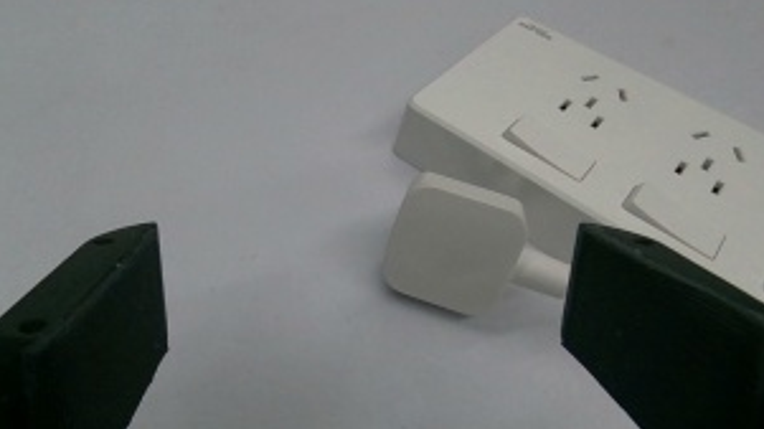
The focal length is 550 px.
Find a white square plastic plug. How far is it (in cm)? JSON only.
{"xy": [453, 244], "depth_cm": 15.5}
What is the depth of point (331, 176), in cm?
20.0
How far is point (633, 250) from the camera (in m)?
0.088
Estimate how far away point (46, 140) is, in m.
0.196
